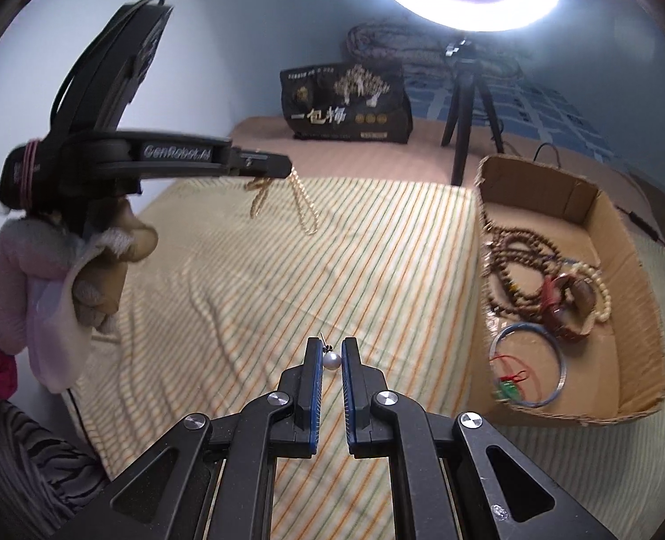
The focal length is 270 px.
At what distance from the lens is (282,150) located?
1.551 feet

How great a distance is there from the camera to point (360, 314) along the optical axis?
0.225 meters

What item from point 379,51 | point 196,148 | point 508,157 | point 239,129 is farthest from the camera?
point 379,51

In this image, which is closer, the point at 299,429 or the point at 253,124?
the point at 299,429

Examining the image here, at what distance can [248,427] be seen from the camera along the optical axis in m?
0.064

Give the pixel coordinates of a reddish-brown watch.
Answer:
[568, 304]

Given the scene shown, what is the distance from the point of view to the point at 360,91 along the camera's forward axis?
1.253ft

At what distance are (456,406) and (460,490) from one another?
12.8 cm

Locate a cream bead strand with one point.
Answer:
(601, 291)

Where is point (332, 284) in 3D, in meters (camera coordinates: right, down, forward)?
(0.000, 0.013, 0.251)

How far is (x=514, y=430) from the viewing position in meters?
0.136

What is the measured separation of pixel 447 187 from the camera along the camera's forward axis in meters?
0.311

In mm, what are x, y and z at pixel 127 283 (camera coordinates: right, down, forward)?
(-298, 19, 314)

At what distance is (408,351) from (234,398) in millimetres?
144

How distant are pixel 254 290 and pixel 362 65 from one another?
0.381 meters

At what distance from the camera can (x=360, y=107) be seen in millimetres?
400

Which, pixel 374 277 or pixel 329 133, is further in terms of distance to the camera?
pixel 329 133

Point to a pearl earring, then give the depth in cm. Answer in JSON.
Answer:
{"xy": [332, 360], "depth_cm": 11.7}

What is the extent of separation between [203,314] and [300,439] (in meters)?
0.228

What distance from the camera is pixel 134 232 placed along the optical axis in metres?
0.114

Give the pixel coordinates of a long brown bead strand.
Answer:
(515,264)

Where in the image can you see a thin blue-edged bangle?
[528,366]
